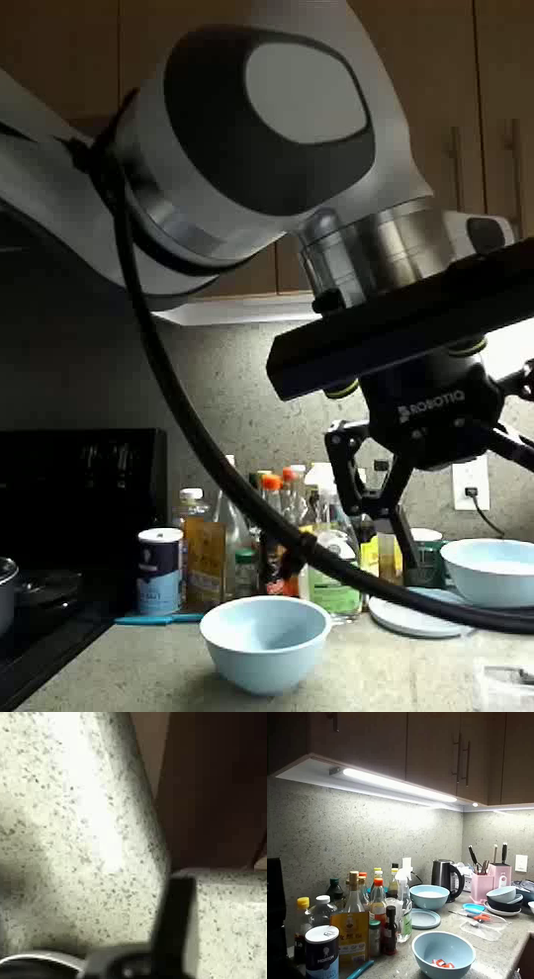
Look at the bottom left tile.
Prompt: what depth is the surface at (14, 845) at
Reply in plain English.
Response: Measured from the camera, the surface at (14, 845) is 25.0 in away.

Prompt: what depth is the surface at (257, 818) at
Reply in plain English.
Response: Measured from the camera, the surface at (257, 818) is 27.3 in away.

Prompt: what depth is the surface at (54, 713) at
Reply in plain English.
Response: Measured from the camera, the surface at (54, 713) is 20.1 in away.

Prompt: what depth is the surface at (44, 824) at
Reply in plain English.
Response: Measured from the camera, the surface at (44, 824) is 23.7 in away.

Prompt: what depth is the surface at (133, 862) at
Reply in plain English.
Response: Measured from the camera, the surface at (133, 862) is 23.2 in away.

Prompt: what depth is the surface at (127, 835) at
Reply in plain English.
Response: Measured from the camera, the surface at (127, 835) is 22.5 in away.

